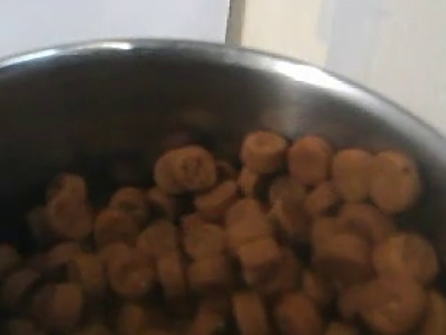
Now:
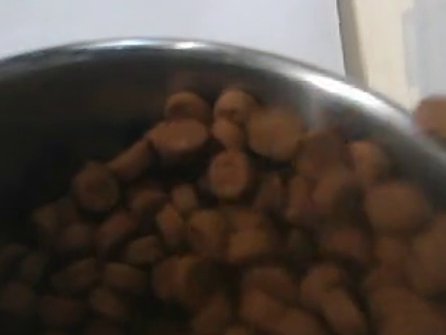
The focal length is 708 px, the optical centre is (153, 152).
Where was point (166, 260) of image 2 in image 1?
moved
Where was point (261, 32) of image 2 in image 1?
[157, 6]
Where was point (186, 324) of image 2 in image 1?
on the gripper
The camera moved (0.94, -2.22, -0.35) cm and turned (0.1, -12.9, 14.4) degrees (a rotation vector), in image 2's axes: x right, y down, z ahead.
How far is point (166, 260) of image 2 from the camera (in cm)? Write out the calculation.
Match in image 1: it moved, so can't triangulate
Depth: about 10.6 cm
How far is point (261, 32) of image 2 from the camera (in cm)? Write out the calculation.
Match in image 1: (157, 6)
Lens distortion: small
With the camera's turn undone = (157, 6) rotated by (-0.1, 12.9, -14.4) degrees = (280, -12)
Parallax in y = -12 - 32 = -44 px
Pixels from centre = -12 - 152 = -164 px
Depth = (focal length * move down - pixels from centre * move ahead) / parallax = (708 * (-2.22) - (-164) * (-0.35)) / (-44) = (-1571.76 - 57.4) / (-44) = -1629.16 / (-44) = 37.0 cm
